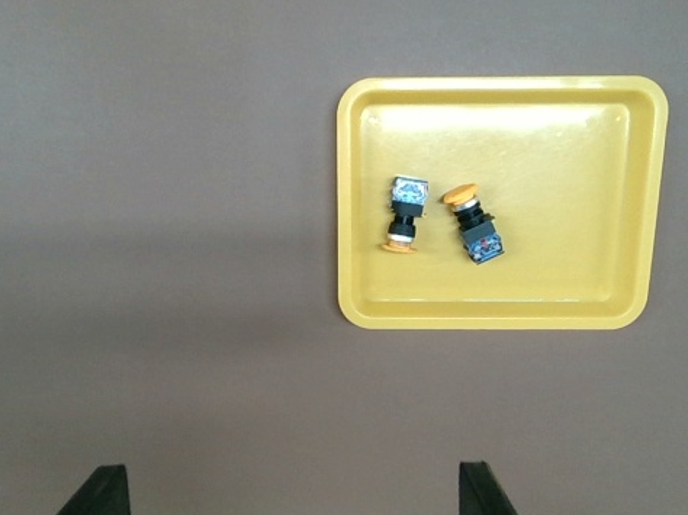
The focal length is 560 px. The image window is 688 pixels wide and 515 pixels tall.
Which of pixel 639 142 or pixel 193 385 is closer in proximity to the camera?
pixel 639 142

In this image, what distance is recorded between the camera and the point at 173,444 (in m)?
0.679

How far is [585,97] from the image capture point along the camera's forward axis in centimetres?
59.1

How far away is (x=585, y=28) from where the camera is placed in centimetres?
58.2

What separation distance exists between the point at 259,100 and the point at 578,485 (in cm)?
58.8

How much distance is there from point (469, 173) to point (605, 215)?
0.158 m

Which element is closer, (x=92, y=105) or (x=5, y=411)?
(x=92, y=105)

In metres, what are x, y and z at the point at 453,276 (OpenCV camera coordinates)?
(0.123, 0.022, 0.636)

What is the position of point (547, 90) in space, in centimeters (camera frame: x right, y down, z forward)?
(20.9, -17.1, 58.1)

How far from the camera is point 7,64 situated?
1.958 ft

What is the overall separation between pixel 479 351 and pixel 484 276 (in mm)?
89

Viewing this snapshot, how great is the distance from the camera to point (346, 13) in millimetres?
583

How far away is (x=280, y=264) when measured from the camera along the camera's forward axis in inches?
24.98

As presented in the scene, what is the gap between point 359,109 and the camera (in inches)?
23.24

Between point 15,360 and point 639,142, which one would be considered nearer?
point 639,142

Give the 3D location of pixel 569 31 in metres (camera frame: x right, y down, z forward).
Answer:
(0.231, -0.232, 0.583)

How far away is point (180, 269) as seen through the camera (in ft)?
2.089

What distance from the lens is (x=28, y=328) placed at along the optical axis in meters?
0.653

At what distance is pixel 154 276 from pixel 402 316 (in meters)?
0.286

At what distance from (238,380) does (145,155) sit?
279 millimetres

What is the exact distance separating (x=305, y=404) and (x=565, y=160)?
1.320 ft
